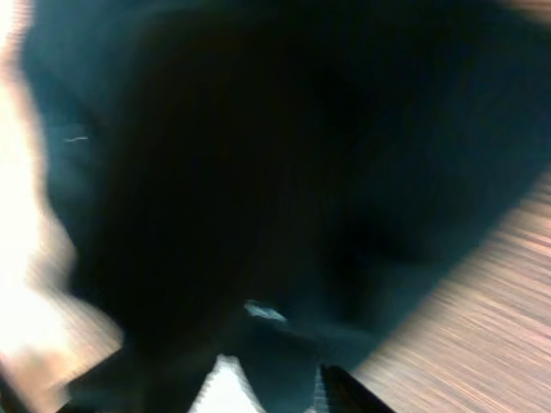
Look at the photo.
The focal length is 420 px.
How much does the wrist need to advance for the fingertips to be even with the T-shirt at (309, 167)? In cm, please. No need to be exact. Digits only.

7

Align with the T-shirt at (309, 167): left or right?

right

